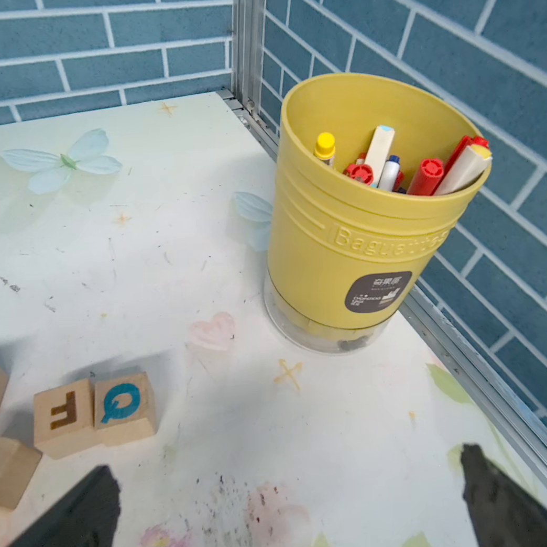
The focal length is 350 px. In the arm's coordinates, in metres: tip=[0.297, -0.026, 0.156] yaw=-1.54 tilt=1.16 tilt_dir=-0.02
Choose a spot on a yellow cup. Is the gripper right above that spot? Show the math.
Yellow cup: pixel (356, 239)
Going straight down, the gripper lands at: (261, 534)
Error right in the picture ≈ 0.037 m
Error up in the picture ≈ 0.108 m
Picture right, in the arm's axes = (cos(yaw), sin(yaw)) = (cos(-1.54), sin(-1.54)) = (0.031, -1.000)
Picture up, in the arm's axes = (-sin(yaw), cos(yaw)) = (1.000, 0.031)
Move = error right · picture right + error up · picture up = 0.037 · (0.031, -1.000) + 0.108 · (1.000, 0.031) = (0.109, -0.034) m
Target = tip + move = (0.297, -0.026) + (0.109, -0.034) = (0.406, -0.060) m
Distance to move = √(0.109² + (-0.034)²) = 0.114 m
Lined up (within 0.02 m)? 0.114 ≥ 0.02, so no
